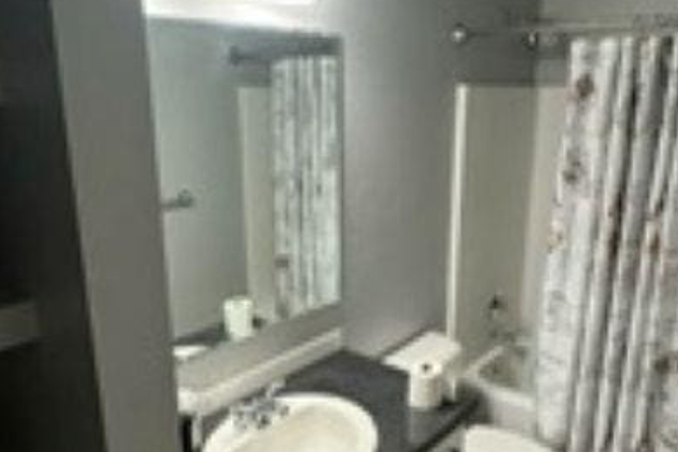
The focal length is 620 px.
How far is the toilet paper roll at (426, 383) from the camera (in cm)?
171.3
